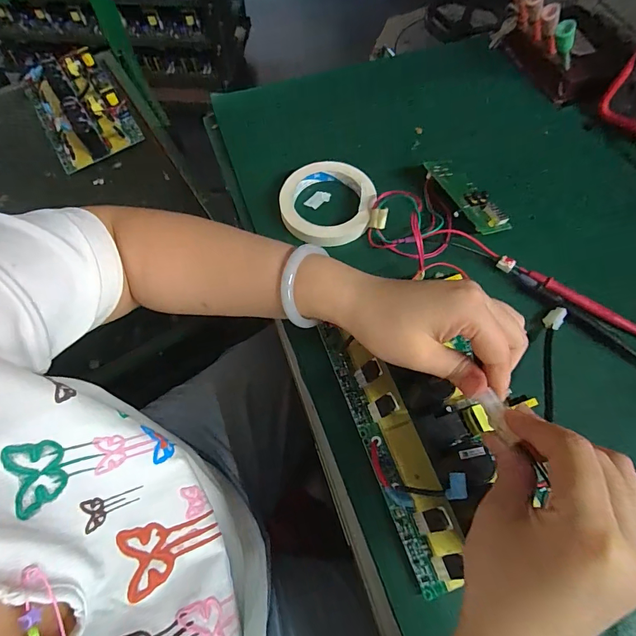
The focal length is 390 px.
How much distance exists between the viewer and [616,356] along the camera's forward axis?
0.356 m

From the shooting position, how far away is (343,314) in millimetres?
261

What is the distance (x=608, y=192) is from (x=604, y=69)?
0.555ft

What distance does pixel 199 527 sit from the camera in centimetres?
27.2

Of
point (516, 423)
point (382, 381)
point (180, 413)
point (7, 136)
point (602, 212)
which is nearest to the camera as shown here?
point (516, 423)

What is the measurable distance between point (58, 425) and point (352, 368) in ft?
0.739

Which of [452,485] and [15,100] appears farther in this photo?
[15,100]

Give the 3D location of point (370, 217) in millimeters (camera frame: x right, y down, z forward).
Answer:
(54, -104, 409)

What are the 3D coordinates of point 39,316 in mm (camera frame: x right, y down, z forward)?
(-175, 0, 242)

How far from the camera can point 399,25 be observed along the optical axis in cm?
89.4

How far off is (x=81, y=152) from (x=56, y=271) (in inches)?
19.82

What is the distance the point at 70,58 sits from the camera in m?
0.703

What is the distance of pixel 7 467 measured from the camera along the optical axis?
20.2cm

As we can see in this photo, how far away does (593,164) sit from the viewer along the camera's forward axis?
0.457 m

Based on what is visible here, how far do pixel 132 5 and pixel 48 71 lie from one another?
33.27 inches

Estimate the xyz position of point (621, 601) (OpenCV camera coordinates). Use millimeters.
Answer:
(130, 122, 166)

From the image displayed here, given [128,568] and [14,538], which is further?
[128,568]

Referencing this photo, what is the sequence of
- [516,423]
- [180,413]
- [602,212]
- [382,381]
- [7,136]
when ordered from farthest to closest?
[7,136] → [180,413] → [602,212] → [382,381] → [516,423]

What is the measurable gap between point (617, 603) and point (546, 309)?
0.857 ft

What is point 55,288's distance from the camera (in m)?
0.251

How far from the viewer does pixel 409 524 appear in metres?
0.302

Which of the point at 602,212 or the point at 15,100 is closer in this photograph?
the point at 602,212

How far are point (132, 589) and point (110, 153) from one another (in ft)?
2.119
